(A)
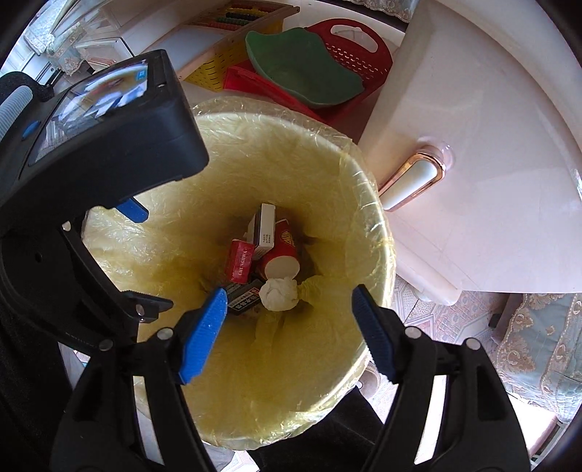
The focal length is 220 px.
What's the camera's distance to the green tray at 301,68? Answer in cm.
31.6 cm
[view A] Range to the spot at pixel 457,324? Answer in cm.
48.4 cm
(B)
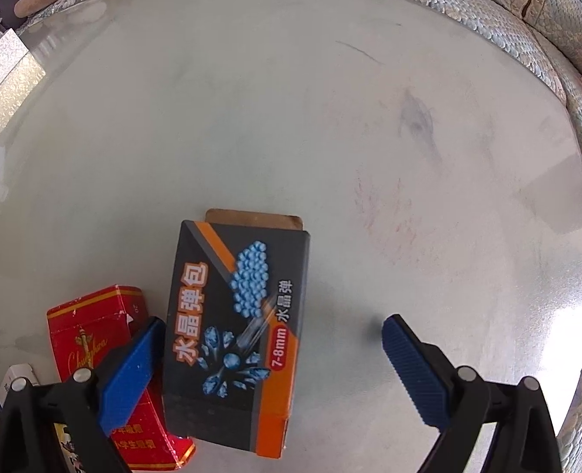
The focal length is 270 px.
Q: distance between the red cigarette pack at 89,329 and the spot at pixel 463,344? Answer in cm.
18.9 cm
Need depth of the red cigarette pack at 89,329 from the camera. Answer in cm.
9.1 cm
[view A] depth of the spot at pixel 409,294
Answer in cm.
50.0 cm
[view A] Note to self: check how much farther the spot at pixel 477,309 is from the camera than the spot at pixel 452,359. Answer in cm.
43.8 cm
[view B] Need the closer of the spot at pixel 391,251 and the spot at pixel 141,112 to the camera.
the spot at pixel 391,251
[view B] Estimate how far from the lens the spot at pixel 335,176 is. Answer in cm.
13.9 cm
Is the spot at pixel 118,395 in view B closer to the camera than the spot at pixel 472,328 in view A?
yes
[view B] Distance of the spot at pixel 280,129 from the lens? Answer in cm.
14.7 cm
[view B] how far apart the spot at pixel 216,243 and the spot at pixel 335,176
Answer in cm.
7.4 cm
